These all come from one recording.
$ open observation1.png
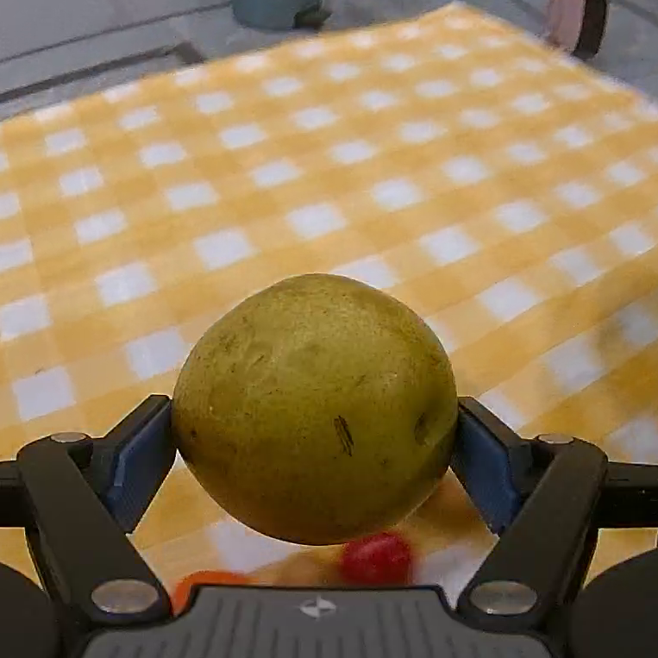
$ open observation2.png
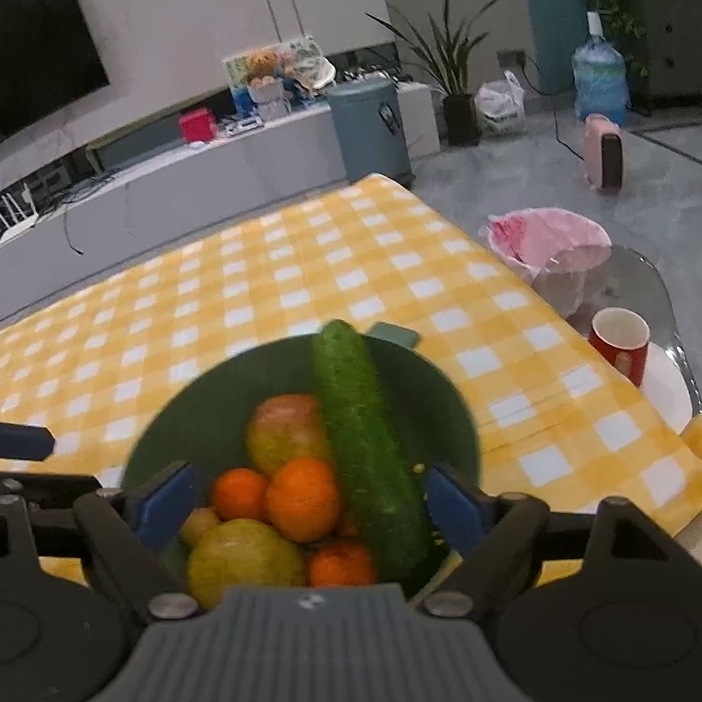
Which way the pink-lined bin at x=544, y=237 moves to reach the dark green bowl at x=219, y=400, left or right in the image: left.
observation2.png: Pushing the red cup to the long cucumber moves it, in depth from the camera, closer
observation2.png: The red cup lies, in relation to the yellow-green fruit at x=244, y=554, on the right side of it in the image.
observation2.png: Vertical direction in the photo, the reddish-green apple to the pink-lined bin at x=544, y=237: up.
